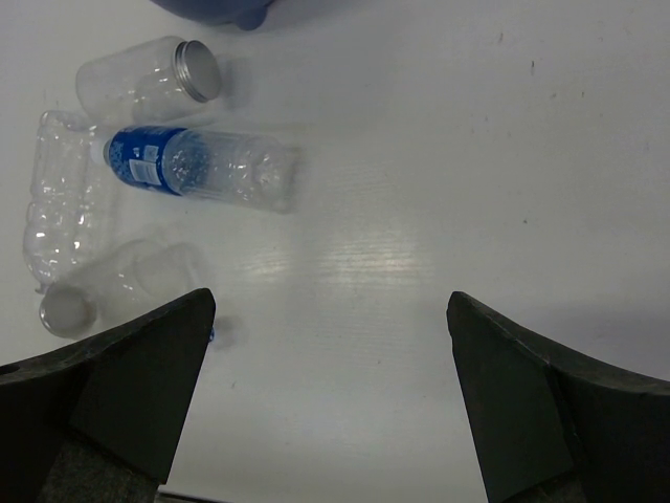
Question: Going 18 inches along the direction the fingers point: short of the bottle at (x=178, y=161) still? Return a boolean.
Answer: false

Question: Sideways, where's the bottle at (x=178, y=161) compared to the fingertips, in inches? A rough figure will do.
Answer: left by 6

